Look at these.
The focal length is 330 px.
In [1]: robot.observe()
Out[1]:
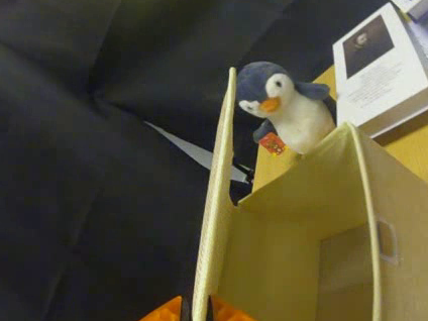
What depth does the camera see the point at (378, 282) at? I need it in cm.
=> That's 17.8 centimetres.
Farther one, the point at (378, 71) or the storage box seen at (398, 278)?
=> The point at (378, 71) is the farther one.
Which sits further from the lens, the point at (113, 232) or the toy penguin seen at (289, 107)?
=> I think the point at (113, 232).
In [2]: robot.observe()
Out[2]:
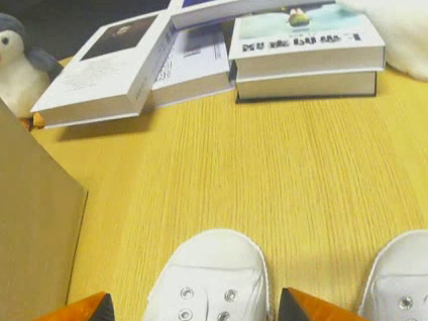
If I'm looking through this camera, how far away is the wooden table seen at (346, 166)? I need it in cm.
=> Depth: 28.7 centimetres.
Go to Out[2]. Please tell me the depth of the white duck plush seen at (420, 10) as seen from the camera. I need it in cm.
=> That's 27.5 centimetres.
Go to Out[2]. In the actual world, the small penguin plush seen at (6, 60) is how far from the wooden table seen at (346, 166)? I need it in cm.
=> Roughly 50.2 centimetres in a straight line.
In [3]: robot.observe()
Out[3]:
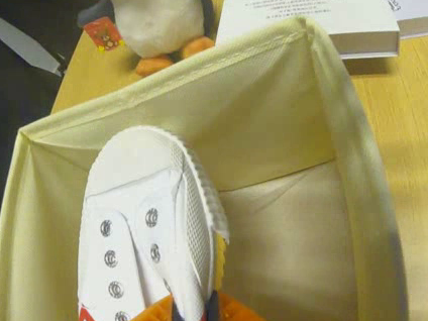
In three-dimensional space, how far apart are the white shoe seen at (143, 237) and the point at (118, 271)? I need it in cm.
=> Roughly 2.2 centimetres.
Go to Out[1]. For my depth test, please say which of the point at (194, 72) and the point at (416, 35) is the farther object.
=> The point at (194, 72), it's more distant.
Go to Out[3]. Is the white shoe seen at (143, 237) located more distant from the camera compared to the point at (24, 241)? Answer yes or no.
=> No
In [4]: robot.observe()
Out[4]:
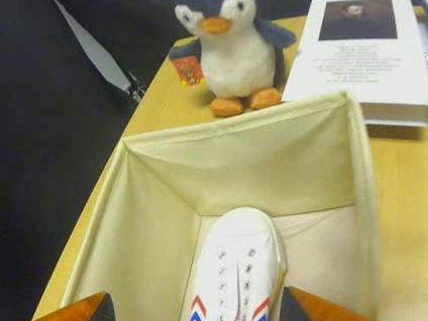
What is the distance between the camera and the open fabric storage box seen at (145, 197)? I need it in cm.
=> Estimated at 29.3 centimetres.
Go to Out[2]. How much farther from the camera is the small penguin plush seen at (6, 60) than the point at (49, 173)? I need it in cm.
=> 12.2 centimetres farther.
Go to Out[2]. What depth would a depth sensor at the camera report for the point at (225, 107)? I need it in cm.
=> About 39.7 centimetres.
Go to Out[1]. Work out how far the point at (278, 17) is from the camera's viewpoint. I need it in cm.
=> Looks like 76.6 centimetres.
